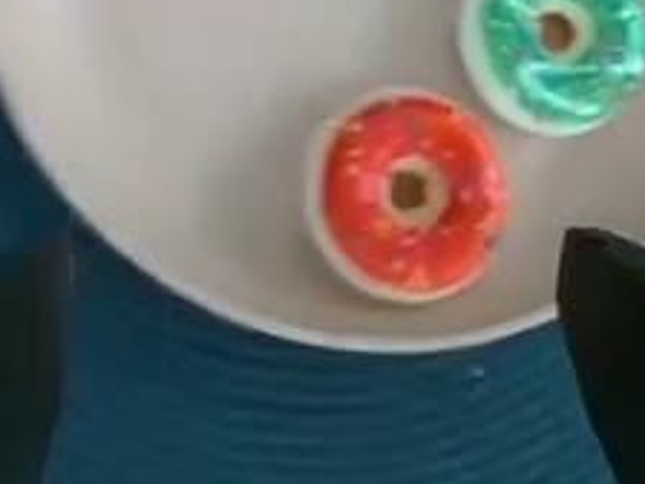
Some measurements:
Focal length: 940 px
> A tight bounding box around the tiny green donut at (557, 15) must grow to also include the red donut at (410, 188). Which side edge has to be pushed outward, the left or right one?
left
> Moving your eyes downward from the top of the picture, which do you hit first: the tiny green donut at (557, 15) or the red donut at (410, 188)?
the tiny green donut
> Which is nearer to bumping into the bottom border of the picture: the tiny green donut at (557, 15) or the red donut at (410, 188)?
the red donut
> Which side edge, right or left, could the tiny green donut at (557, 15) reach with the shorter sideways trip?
right
